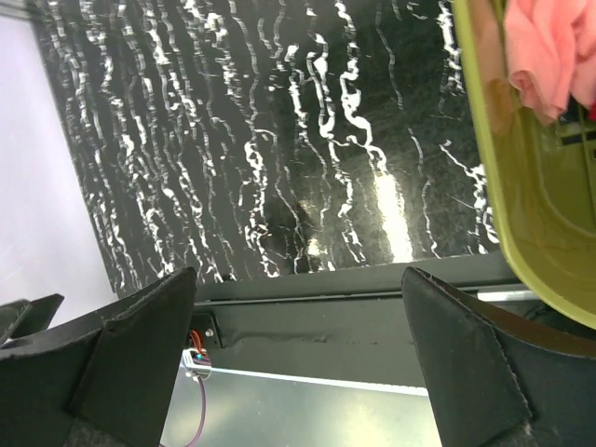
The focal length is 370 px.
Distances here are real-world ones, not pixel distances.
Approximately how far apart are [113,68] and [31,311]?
453 mm

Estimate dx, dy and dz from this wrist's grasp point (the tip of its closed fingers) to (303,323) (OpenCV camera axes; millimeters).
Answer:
(4, 124, 394)

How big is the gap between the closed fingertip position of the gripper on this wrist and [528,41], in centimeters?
25.9

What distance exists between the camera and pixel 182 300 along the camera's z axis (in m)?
0.134

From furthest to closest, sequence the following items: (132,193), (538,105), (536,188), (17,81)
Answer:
(17,81) → (132,193) → (536,188) → (538,105)

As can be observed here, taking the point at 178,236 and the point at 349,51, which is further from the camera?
the point at 178,236

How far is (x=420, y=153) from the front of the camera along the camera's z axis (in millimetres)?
397

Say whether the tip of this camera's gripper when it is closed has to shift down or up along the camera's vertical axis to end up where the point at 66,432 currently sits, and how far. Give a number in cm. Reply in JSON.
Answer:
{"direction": "down", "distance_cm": 2.1}

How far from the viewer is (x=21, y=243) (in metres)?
0.775

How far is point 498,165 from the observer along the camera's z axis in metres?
0.215

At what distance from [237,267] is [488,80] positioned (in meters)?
0.466

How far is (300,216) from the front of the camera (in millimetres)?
507

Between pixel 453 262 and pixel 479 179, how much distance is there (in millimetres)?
95

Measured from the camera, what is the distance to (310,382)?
559 millimetres

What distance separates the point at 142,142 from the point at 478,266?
23.53 inches

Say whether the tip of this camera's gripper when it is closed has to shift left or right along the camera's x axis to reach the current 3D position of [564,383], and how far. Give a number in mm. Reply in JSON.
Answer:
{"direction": "right", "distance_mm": 45}

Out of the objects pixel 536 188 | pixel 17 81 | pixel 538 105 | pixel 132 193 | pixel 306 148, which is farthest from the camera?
pixel 17 81

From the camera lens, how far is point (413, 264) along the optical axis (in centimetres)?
43.2

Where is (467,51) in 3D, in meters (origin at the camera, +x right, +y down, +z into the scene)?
(0.094, -0.100, 0.205)

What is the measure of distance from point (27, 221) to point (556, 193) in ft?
3.117

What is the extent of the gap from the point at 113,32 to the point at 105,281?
1.811 ft

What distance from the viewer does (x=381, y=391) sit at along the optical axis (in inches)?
19.30

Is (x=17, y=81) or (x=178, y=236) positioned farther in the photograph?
(x=17, y=81)

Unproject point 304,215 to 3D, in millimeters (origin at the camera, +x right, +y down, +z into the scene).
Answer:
(3, -16, 503)

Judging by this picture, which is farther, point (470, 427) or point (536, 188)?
point (536, 188)

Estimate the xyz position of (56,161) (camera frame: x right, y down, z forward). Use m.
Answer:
(-0.580, -0.156, 0.852)

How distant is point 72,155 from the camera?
83.2 cm
